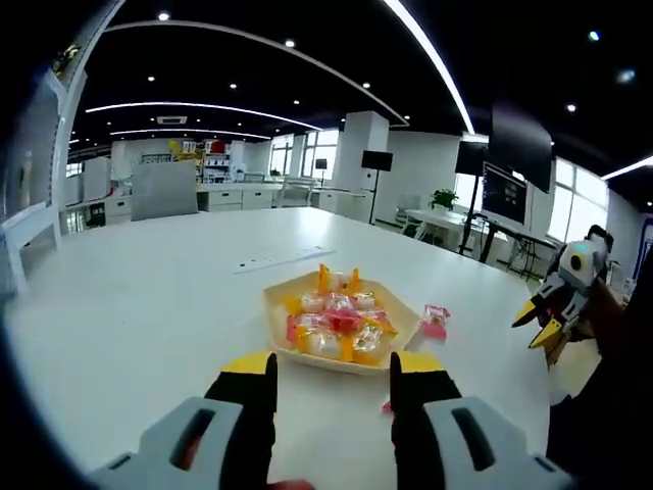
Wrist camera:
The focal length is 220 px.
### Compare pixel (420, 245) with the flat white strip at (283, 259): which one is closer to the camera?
The flat white strip at (283, 259).

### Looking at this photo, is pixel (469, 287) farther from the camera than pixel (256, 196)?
No.

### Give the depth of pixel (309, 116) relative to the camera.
481.6 centimetres.

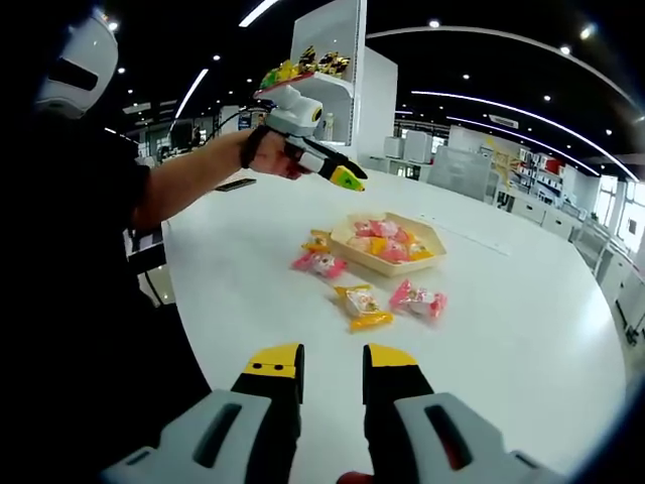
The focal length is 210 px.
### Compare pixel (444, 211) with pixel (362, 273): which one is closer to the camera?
Pixel (362, 273).

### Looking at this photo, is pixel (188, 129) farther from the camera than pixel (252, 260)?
Yes.

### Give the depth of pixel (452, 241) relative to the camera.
43.4 centimetres.

